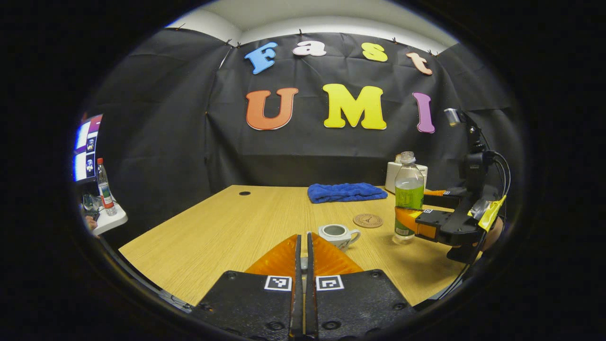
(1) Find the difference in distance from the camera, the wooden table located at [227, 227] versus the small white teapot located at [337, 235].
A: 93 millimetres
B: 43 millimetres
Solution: A
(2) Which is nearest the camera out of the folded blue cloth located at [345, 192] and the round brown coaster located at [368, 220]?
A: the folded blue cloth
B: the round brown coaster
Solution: B
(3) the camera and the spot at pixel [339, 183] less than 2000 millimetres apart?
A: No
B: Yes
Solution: B
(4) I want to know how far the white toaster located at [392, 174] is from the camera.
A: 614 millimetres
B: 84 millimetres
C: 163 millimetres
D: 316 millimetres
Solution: A
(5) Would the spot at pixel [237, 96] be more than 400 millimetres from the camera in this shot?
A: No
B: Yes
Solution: B
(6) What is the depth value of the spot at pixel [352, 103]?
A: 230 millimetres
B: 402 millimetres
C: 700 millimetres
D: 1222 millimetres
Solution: C
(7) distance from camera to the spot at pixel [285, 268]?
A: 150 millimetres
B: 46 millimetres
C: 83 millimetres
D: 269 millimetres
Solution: C
